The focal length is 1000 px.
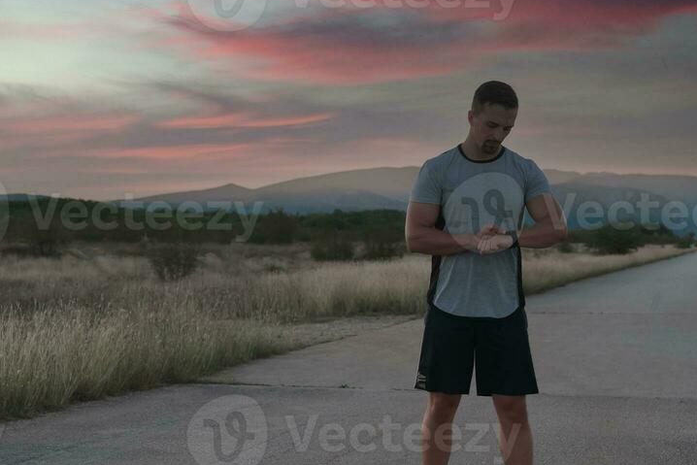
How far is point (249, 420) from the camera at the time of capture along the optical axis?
8068 mm

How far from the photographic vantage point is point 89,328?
439 inches

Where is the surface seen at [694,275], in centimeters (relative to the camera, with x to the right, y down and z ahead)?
(1377, 172, 4055)

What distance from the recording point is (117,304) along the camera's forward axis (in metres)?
16.7

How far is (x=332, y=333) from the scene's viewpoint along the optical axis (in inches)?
648

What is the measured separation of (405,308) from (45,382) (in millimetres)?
12832

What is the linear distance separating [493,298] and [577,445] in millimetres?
2853

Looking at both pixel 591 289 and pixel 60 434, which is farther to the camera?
pixel 591 289

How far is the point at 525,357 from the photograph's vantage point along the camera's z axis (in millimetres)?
4789

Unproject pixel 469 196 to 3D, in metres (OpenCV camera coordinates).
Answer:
(0.57, -0.17, 4.78)

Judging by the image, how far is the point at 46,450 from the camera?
690 cm

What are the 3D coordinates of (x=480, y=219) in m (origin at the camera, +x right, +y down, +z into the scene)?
(0.62, -0.06, 4.76)

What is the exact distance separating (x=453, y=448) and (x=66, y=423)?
3.18m

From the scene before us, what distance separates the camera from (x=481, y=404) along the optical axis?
8.98 m

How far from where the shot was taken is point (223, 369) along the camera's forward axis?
37.5 feet

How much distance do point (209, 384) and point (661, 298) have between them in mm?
16683

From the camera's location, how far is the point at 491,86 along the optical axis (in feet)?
15.4

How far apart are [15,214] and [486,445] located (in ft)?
209

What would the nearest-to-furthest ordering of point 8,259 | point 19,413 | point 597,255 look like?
1. point 19,413
2. point 8,259
3. point 597,255

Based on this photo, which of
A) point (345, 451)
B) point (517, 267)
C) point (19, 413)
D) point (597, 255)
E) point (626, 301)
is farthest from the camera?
point (597, 255)

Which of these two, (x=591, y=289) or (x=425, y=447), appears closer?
(x=425, y=447)

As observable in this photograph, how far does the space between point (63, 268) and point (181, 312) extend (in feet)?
79.0

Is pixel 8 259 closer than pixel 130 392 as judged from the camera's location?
No
